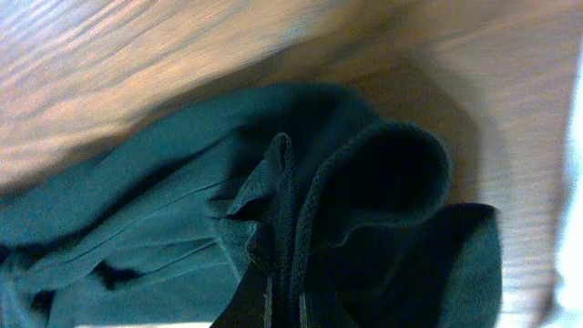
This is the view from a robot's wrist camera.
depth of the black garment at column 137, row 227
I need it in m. 0.216
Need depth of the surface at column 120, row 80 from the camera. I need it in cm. 19.5
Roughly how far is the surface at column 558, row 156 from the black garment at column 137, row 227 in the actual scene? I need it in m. 0.256
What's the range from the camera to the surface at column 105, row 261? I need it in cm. 24.5
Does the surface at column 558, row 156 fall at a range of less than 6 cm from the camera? no
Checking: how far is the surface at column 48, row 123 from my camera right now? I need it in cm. 23.2
